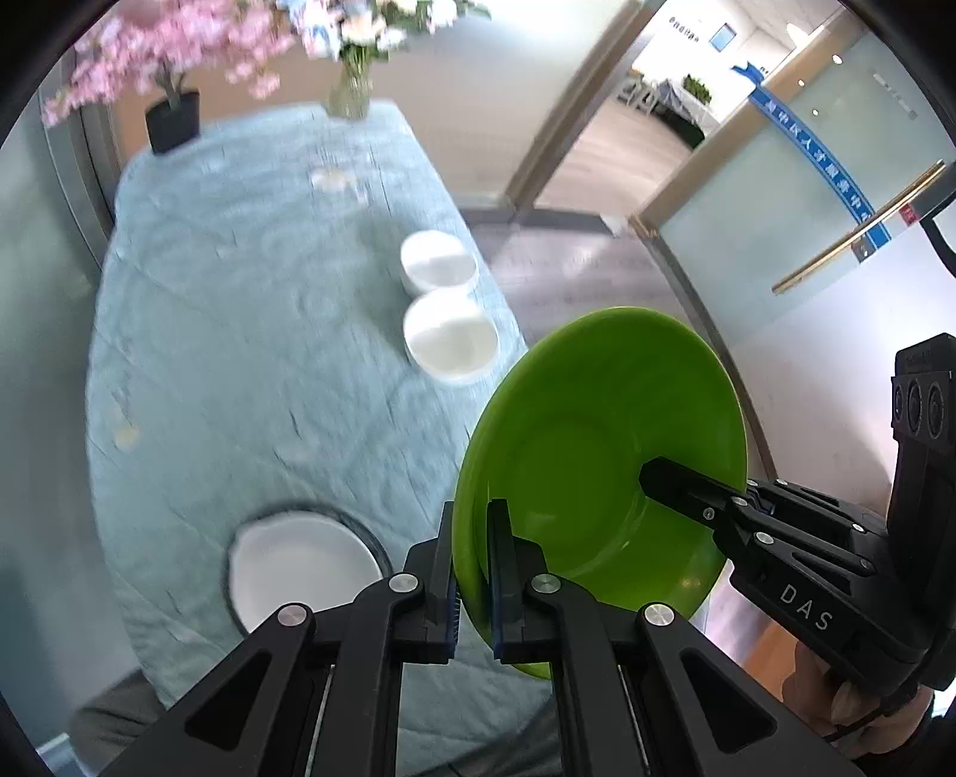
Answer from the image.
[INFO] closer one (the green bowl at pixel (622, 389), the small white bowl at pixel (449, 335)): green bowl
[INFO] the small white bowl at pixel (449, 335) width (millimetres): 120
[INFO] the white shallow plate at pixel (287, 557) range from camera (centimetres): 31
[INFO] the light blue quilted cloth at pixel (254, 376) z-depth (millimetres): 358
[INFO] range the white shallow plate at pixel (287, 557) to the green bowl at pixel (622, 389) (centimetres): 33
